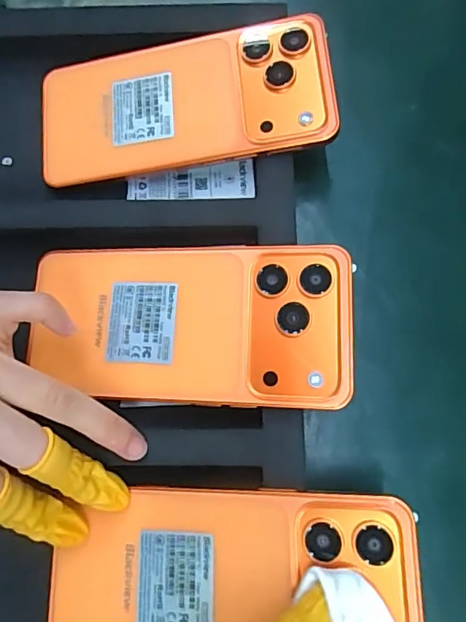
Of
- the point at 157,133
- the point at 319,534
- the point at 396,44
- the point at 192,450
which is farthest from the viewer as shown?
the point at 396,44

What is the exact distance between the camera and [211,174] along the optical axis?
0.284 m

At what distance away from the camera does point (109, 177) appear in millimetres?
272

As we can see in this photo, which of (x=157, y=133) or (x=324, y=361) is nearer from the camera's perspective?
(x=324, y=361)

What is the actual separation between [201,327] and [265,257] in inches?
1.83

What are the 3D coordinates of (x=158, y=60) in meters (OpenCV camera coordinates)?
(-0.043, -0.144, 0.278)

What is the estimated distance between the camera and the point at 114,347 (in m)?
0.255

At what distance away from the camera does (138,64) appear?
11.04 inches

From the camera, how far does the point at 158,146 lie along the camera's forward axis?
0.877 ft

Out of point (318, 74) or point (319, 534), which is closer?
point (319, 534)

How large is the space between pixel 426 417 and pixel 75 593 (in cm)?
19.0

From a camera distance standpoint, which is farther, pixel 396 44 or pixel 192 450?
pixel 396 44

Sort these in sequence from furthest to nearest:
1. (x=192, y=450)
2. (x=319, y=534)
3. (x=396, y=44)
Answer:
(x=396, y=44), (x=192, y=450), (x=319, y=534)

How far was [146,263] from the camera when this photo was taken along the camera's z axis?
10.20 inches

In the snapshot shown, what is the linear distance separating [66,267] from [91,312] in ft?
0.095

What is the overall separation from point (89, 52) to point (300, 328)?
20.2cm

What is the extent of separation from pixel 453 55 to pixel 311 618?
1.033 ft

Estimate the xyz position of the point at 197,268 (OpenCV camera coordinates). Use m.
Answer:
(-0.018, -0.022, 0.254)

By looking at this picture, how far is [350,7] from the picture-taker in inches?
12.11

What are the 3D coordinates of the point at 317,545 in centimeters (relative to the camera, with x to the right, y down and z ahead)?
(3.5, 9.7, 21.9)

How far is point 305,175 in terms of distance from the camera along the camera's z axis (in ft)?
0.963

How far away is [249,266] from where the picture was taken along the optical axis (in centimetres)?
24.6

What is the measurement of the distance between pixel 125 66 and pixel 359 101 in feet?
0.469
